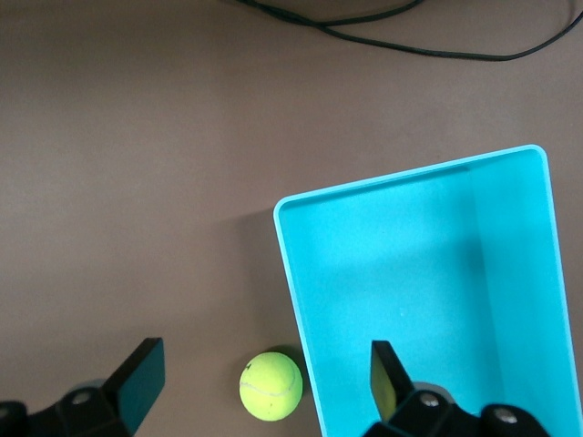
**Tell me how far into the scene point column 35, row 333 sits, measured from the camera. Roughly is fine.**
15 in

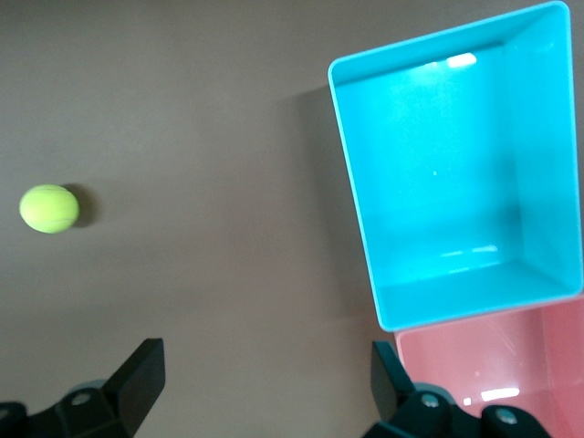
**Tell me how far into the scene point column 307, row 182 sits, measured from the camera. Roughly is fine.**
19 in

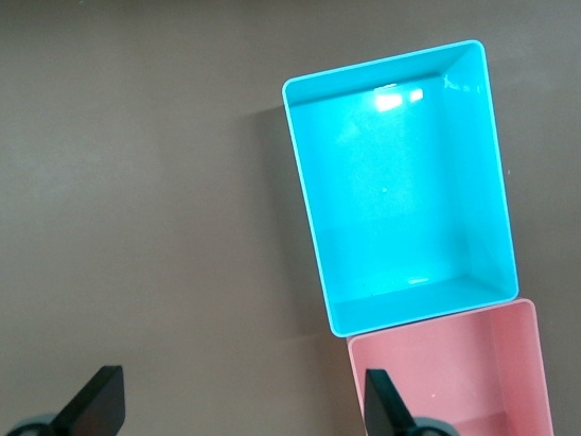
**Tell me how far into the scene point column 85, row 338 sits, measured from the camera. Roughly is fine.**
24 in

